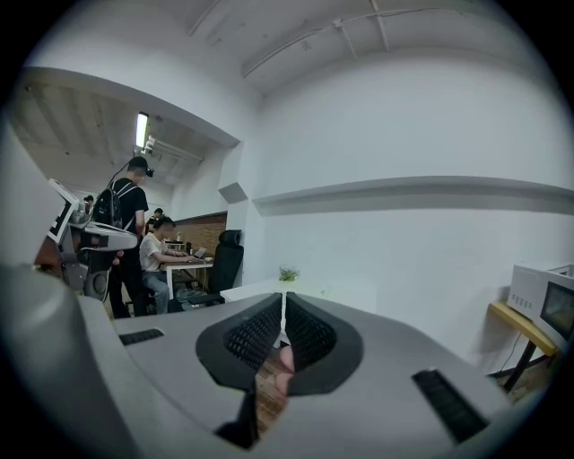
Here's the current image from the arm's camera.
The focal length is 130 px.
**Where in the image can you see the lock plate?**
I don't see any lock plate in this image.

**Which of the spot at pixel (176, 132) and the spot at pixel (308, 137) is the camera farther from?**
The spot at pixel (176, 132)

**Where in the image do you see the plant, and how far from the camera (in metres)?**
(288, 274), 1.05 m

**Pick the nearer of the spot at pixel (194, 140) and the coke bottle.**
I can't spot any coke bottle.

